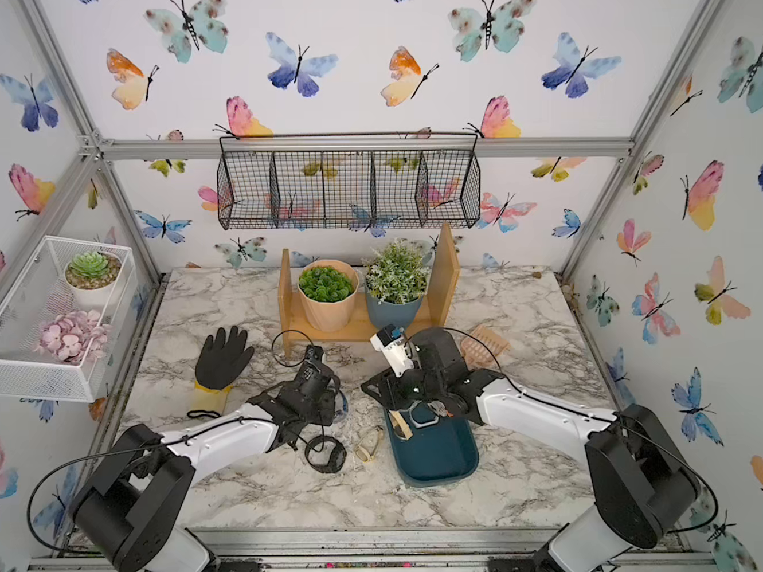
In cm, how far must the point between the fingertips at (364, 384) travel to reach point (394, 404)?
11.2
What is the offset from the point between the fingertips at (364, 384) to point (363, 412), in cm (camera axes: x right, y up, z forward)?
0.2, -7.7, 10.1
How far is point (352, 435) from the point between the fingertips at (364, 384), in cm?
13.5
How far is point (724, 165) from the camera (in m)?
0.750
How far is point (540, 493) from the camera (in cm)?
85.4
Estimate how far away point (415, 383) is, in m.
0.757
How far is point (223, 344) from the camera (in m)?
1.071
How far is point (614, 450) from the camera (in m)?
0.458
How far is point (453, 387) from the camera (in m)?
0.670
